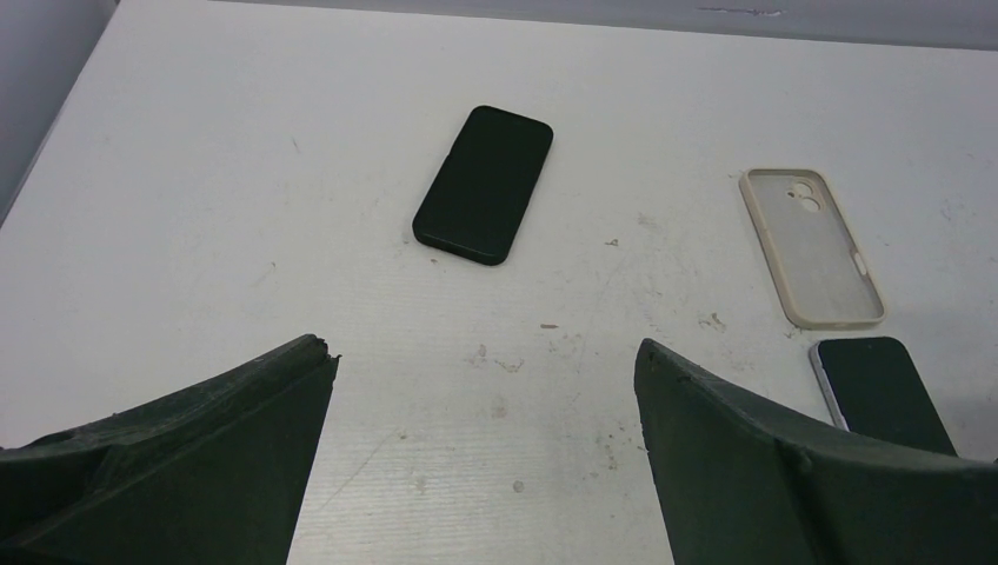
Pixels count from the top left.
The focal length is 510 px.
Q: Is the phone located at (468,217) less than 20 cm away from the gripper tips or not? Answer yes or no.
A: No
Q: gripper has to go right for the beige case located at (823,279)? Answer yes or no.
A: Yes
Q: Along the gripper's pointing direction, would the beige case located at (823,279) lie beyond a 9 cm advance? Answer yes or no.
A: Yes
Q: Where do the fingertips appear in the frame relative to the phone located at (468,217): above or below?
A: Below
